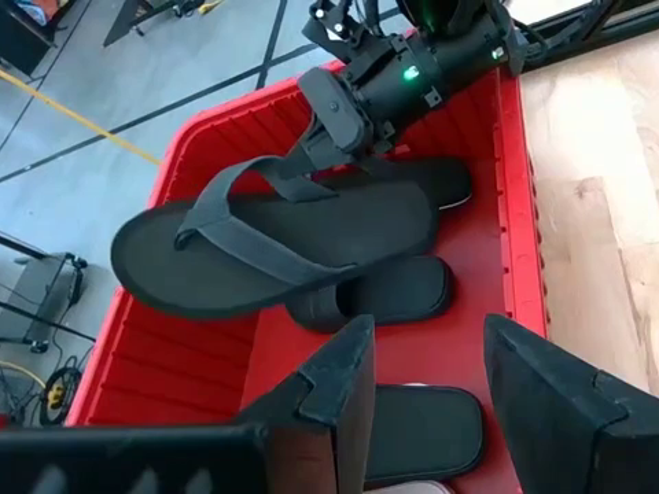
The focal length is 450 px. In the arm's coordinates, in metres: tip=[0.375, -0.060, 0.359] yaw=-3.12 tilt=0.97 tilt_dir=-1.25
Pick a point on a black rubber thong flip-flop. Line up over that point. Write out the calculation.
Black rubber thong flip-flop: pixel (275, 254)
Spot straight below the gripper: (565, 472)
Error right in the image ~ -0.178 m
Error up in the image ~ 0.152 m
Image right, in the arm's axes = (cos(yaw), sin(yaw)) = (cos(-3.12), sin(-3.12)) = (-1.000, -0.022)
Image up, in the arm's axes = (-sin(yaw), cos(yaw)) = (0.022, -1.000)
Move = error right * image right + error up * image up = -0.178 * (-1.000, -0.022) + 0.152 * (0.022, -1.000) = (0.181, -0.148) m
New position = tip + move = (0.375, -0.060) + (0.181, -0.148) = (0.556, -0.208) m
Length of the move = sqrt(0.181**2 + (-0.148)**2) = 0.234 m
Lined up before the move (within 0.02 m)? 0.234 >= 0.02, so no
